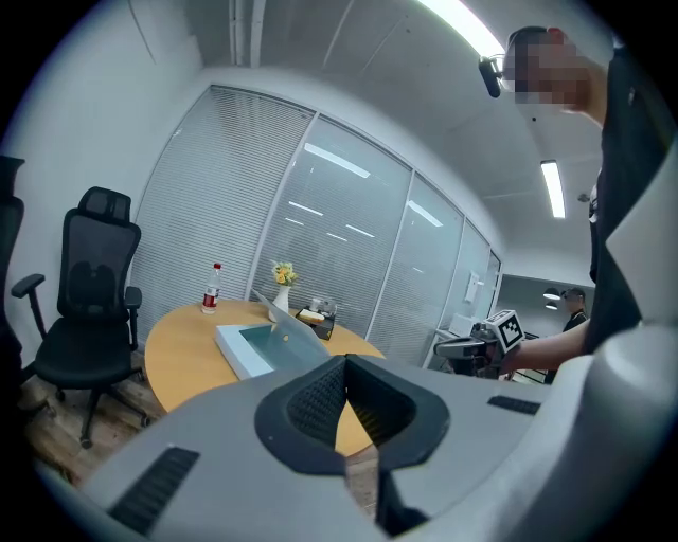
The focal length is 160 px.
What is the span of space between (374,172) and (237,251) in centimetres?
132.6

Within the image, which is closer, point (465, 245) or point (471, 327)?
point (471, 327)

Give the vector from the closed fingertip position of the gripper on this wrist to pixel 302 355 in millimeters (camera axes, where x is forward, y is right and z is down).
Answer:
(392, -137, 230)

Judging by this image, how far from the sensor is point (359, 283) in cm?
136.5

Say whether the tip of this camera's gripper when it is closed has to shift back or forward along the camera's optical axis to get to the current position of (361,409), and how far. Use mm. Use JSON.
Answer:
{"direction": "back", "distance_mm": 27}

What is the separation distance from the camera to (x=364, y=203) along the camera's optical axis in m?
1.305

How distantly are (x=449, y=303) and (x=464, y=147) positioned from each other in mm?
2258

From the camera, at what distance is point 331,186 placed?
46.85 inches

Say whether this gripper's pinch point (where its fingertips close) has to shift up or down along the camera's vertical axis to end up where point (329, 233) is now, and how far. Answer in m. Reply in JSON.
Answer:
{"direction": "up", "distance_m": 0.359}

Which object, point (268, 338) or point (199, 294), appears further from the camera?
point (199, 294)

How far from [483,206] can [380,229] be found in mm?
2312

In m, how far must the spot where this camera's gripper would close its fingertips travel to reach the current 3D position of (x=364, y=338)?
1.474

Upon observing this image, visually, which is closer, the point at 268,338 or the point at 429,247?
the point at 268,338

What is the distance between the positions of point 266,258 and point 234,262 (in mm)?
231

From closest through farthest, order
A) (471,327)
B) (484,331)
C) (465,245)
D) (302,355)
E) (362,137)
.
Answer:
(484,331), (302,355), (362,137), (471,327), (465,245)

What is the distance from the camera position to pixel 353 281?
4.406 feet

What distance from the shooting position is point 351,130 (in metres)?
1.182

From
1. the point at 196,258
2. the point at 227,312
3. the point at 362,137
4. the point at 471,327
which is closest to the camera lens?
the point at 227,312

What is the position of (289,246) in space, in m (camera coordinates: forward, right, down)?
(1.139, -0.372, -0.193)

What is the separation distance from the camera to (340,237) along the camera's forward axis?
126.4 cm

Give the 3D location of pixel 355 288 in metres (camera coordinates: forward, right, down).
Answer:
(1.357, 0.130, 0.139)

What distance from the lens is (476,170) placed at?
1.795m

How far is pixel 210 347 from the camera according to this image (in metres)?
0.399

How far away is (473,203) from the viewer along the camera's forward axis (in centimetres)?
193.6

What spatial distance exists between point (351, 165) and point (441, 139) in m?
1.576

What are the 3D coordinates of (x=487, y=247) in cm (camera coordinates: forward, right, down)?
(218.3, 257.2, -43.9)

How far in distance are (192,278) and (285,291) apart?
2.587 feet
